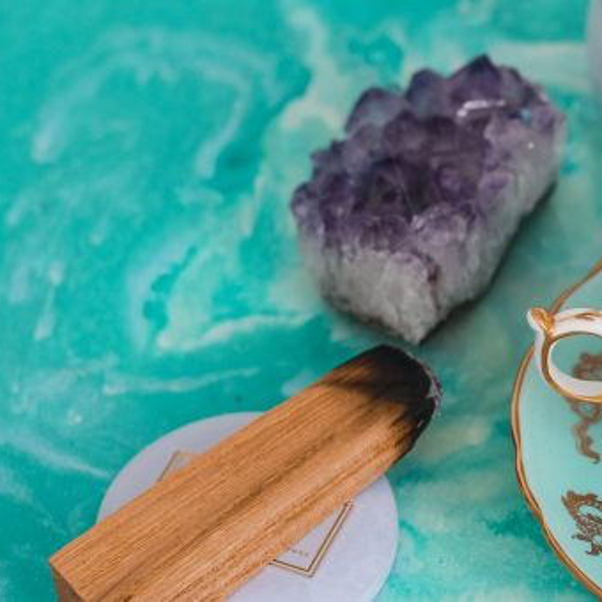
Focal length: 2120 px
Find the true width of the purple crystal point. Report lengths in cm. ~5.2 centimeters.
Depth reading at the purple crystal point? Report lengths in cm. ~54.1 centimeters.
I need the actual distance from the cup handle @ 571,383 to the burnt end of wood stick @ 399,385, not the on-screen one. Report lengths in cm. ~4.6 centimeters.
